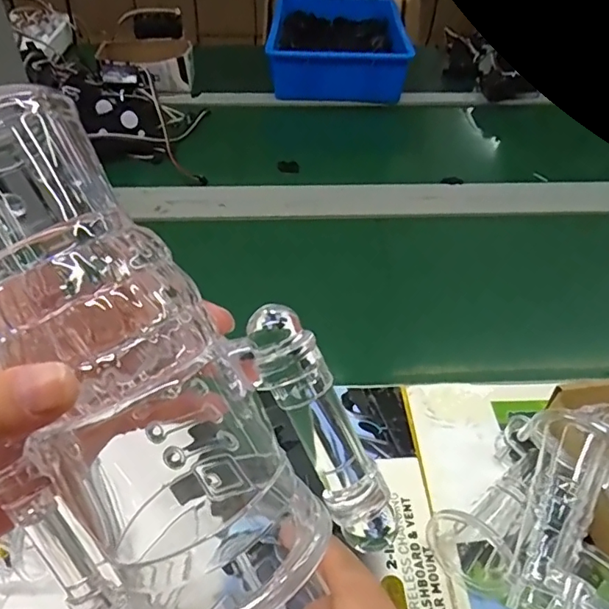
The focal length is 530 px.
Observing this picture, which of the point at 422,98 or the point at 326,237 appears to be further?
the point at 422,98

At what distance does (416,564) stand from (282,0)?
1214 millimetres

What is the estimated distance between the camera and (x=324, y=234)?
796 mm

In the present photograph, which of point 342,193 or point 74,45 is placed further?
point 74,45

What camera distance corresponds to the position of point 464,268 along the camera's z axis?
87.3cm

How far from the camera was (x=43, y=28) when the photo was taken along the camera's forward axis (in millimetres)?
1171

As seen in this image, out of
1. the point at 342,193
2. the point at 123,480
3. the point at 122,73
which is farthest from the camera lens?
the point at 122,73

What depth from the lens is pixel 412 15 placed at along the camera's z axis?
1316 millimetres

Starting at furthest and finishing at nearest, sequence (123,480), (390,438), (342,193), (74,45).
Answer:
(74,45)
(342,193)
(390,438)
(123,480)

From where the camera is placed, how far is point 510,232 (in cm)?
81.1

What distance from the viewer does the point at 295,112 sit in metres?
1.025

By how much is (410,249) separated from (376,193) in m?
0.105

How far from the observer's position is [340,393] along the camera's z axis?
51.7 cm

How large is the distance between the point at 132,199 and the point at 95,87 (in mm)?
280

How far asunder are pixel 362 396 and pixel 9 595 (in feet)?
1.069

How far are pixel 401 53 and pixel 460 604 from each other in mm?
901

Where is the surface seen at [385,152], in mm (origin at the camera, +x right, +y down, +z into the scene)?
(172, -321, 1119)

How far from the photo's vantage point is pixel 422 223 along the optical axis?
2.626 feet

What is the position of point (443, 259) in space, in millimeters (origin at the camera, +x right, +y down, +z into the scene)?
(227, -73, 857)

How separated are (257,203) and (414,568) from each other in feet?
1.759

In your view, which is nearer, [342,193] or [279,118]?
[342,193]

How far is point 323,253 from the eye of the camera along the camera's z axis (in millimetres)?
814

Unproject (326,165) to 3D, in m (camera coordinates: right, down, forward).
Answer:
(0.045, -0.290, 1.104)
